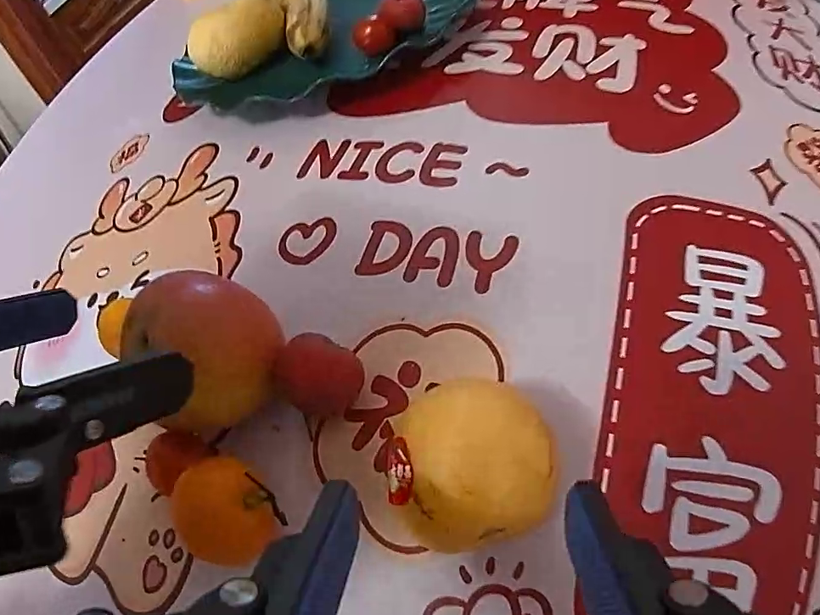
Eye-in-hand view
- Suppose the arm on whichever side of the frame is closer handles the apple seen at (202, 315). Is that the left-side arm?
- Yes.
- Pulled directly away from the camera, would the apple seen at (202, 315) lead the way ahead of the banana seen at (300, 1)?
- No.
